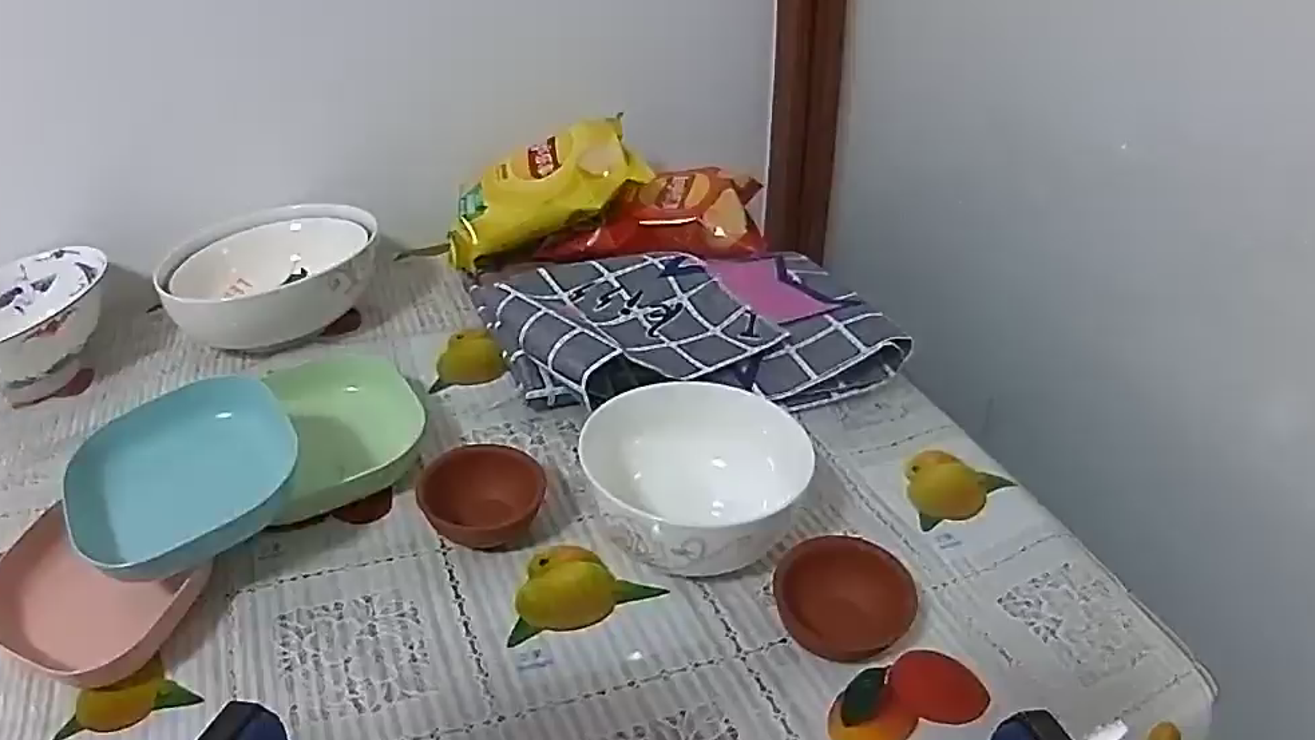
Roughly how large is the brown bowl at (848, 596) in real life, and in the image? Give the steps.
Physical size: about 6.7 cm
Opposite edges: (807, 540), (880, 650)
Apparent size = sqrt((880 - 807)^2 + (650 - 540)^2) = 132 px
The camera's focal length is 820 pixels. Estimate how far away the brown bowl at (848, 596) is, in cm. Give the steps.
Depth = focal length * physical size / apparent size = 820 * 6.7 / 132 = 41.6 cm
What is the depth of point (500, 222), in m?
0.665
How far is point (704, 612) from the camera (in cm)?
41.5
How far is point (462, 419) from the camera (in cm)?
53.7
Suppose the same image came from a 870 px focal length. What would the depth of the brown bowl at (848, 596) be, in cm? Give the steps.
Depth = focal length * physical size / apparent size = 870 * 6.7 / 132 = 44.2 cm
